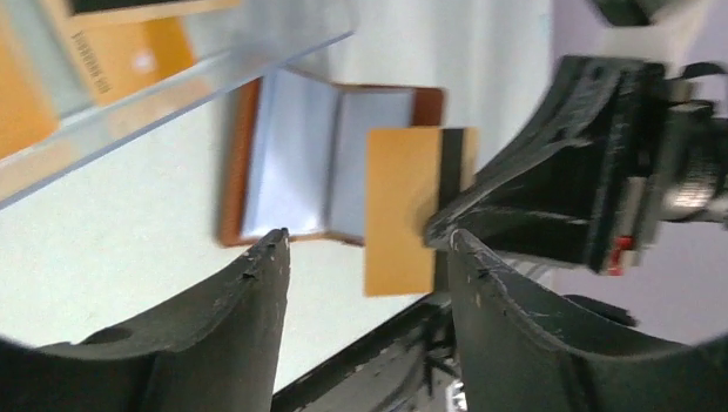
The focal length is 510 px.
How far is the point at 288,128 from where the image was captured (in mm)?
298

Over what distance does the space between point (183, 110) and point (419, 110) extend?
5.38 inches

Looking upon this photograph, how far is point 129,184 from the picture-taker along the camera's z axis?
0.230m

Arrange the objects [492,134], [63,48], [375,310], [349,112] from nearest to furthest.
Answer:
1. [63,48]
2. [349,112]
3. [375,310]
4. [492,134]

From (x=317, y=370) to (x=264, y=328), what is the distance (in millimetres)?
262

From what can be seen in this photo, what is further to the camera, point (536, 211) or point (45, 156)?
point (536, 211)

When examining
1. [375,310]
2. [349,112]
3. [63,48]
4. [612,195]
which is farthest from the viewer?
[375,310]

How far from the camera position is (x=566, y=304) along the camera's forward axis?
0.302ft

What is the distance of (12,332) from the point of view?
19.9cm

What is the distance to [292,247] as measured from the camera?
1.054ft

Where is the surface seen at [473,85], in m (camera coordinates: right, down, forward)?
(0.112, -0.124, 0.508)

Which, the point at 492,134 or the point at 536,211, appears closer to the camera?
the point at 536,211

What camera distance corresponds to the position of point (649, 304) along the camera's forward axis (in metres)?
0.724

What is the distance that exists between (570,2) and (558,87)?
51.9 centimetres

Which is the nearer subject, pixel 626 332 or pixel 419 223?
pixel 626 332

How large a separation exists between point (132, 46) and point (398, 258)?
0.155m

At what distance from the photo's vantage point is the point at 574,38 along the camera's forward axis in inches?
27.13

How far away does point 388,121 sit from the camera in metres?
0.311

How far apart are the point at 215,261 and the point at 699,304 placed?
0.687m

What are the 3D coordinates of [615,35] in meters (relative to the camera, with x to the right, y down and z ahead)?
(0.126, -0.085, 0.244)

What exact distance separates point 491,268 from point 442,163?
0.134m

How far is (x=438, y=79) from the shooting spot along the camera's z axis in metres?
0.450

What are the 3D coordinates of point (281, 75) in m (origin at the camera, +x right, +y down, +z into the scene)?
(-0.048, -0.075, 0.289)
